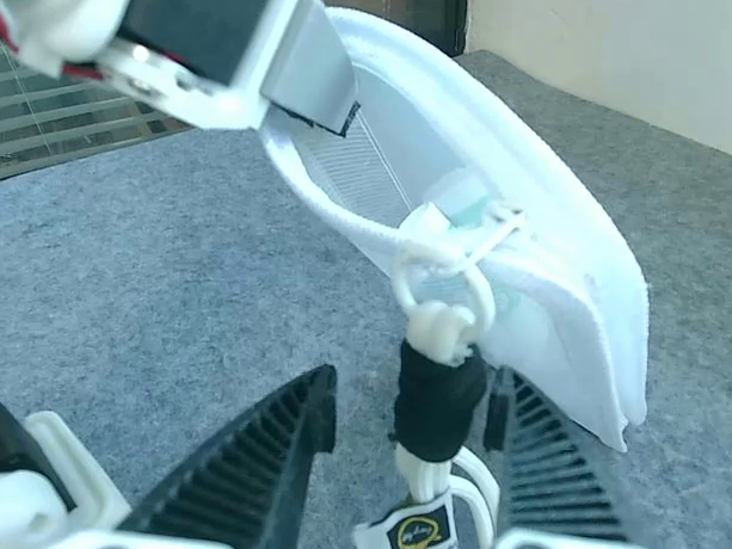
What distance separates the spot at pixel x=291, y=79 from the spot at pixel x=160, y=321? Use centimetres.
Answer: ~26.4 cm
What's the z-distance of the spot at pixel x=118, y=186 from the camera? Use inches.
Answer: Looks like 20.4 in.
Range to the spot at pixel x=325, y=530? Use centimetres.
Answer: Roughly 23.6 cm from the viewpoint.
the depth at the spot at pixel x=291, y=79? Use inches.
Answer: Estimated at 5.2 in.
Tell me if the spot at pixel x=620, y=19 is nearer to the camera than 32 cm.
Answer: No
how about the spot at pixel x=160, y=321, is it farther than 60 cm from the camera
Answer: No
